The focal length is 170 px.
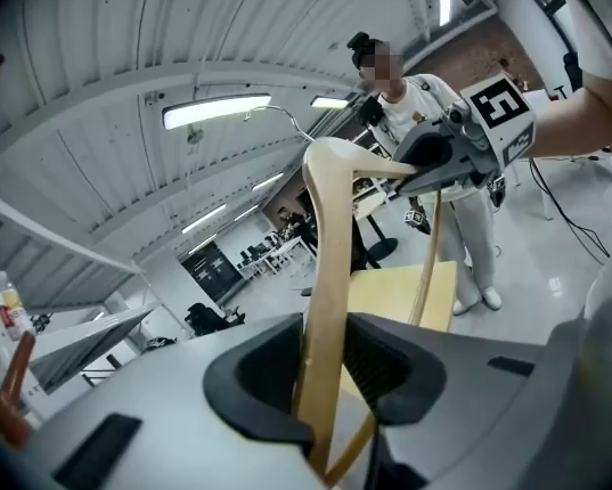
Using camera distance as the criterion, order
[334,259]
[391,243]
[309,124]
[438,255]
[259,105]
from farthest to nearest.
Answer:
[309,124], [391,243], [259,105], [438,255], [334,259]

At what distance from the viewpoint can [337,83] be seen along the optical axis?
98.97 inches

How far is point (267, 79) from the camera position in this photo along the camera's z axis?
1.572 m

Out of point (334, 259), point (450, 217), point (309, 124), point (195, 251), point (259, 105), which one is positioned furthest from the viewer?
point (195, 251)

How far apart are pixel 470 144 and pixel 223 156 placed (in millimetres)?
3693

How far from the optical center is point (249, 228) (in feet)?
18.518

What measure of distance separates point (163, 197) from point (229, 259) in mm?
3330

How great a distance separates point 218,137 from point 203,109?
1254mm

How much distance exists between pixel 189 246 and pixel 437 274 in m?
6.253

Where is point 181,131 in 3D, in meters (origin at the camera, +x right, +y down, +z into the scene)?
(-1.570, -1.362, 1.640)

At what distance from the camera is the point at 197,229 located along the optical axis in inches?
200.88

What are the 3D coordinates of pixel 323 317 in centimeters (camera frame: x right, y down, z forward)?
(0.9, 4.1, 9.2)

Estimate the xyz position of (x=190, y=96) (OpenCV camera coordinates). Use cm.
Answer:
(-123.1, -149.6, 124.1)

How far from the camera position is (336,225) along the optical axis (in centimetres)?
10.6

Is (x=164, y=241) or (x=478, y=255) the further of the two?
(x=164, y=241)

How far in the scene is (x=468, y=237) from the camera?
2.304 ft

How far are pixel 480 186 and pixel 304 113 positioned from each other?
13.758 ft

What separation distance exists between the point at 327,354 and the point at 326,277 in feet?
0.149

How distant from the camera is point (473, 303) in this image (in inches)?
34.35

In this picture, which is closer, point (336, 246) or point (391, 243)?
point (336, 246)

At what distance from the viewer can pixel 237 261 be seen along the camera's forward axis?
5.475m

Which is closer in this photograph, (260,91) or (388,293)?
(388,293)

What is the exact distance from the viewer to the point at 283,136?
12.375 ft
